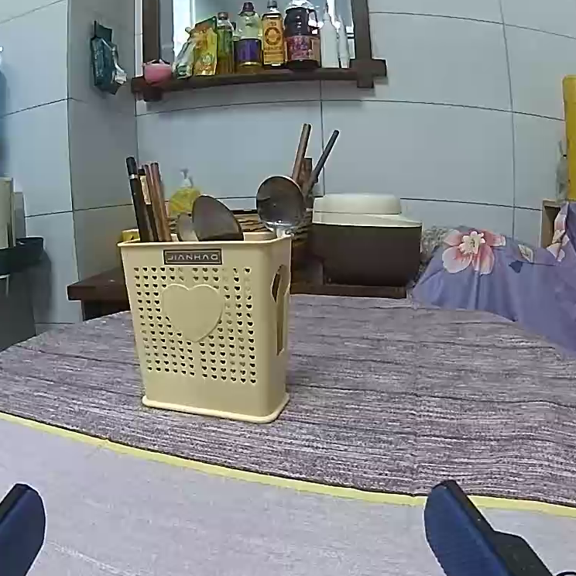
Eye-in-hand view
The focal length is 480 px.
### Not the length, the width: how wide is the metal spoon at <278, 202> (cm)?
3.9

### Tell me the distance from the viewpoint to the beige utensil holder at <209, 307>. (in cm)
38.6

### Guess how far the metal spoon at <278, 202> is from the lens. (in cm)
37.6

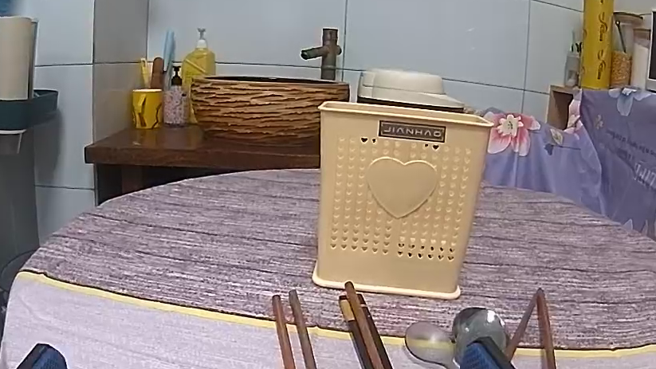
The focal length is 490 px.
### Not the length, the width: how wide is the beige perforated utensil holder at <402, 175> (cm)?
13.0

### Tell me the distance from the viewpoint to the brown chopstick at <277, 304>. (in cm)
37.9

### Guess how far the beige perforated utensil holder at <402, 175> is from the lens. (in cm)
37.8

